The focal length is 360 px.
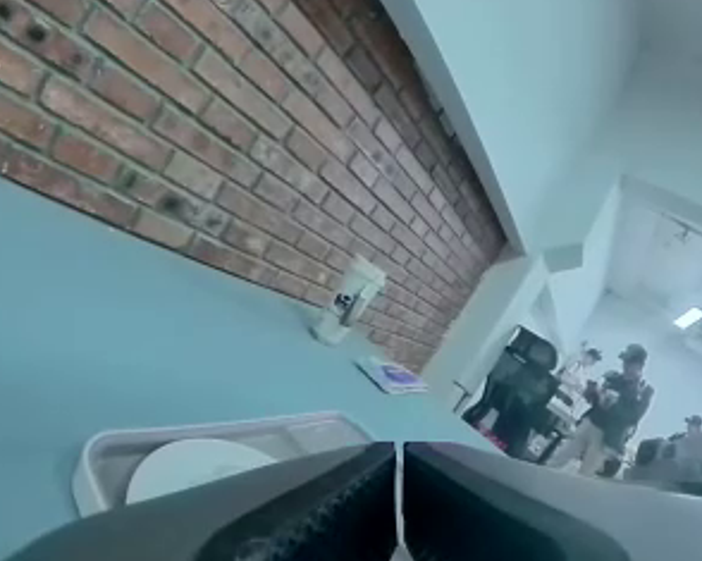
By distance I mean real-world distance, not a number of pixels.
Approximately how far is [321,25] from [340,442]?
29.19 inches

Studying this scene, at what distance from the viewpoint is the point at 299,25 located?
613mm

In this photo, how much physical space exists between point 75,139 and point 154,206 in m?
0.180

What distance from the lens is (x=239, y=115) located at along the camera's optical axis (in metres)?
0.642

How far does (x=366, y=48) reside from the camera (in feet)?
2.402

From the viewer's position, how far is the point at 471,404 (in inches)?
86.48

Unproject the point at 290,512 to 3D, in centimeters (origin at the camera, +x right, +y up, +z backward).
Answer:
(-1.4, -5.0, -7.1)

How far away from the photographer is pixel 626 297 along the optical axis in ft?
14.393

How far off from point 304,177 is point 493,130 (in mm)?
598

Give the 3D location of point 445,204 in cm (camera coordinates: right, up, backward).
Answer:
(33.5, 27.5, -124.5)

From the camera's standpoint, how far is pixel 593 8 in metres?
1.017

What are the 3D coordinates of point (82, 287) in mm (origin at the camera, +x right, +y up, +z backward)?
(-308, -10, -371)

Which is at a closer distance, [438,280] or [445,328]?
[438,280]

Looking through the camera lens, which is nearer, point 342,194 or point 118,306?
point 118,306

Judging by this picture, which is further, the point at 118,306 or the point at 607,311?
the point at 607,311

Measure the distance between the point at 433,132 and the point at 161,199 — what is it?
77.2 centimetres

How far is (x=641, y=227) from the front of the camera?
316.5cm

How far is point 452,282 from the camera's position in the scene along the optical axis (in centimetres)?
160.8

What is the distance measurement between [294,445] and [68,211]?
1.704ft

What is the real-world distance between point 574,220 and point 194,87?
5.853 feet

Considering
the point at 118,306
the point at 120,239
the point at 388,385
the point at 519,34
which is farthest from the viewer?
the point at 519,34

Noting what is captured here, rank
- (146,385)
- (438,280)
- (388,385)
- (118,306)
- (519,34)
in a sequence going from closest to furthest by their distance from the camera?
(146,385), (118,306), (388,385), (519,34), (438,280)

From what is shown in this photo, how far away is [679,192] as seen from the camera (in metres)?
1.393
